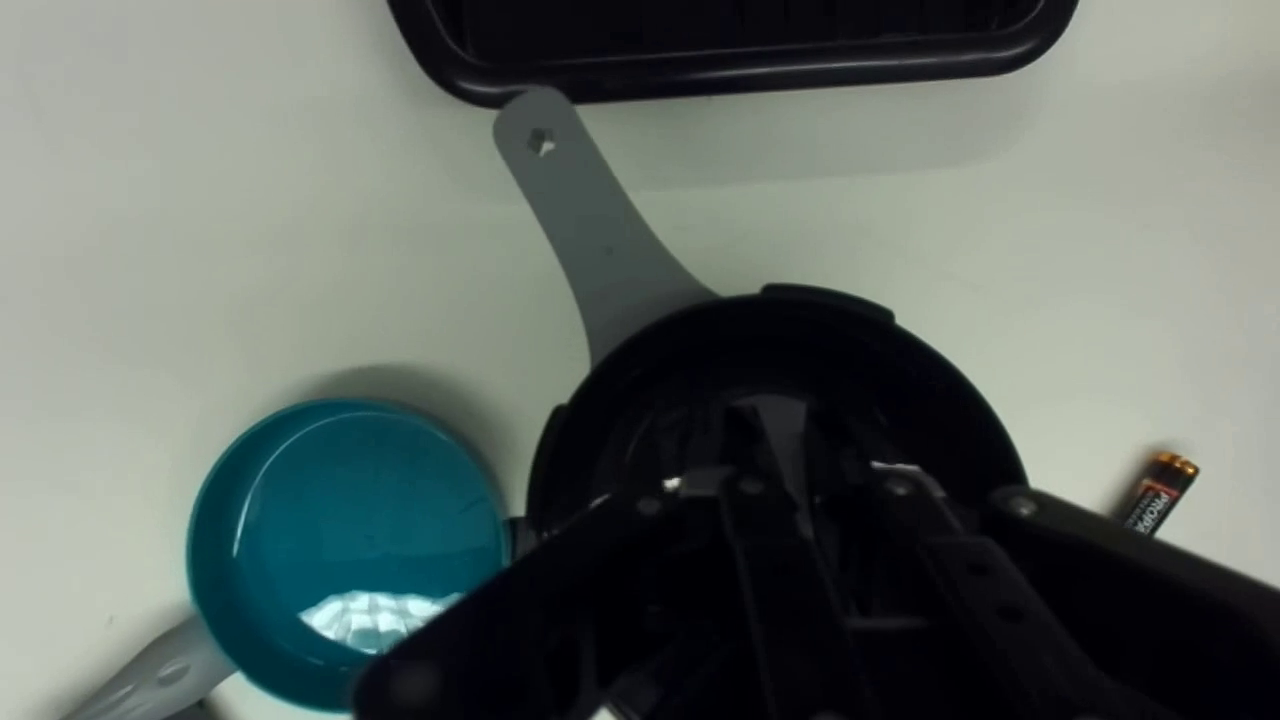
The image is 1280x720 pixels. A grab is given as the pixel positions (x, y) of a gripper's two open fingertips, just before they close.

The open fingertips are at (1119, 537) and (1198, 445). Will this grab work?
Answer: Yes

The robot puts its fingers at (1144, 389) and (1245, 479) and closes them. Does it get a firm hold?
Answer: No

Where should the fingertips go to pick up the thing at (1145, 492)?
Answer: [[1119, 460], [1185, 511]]

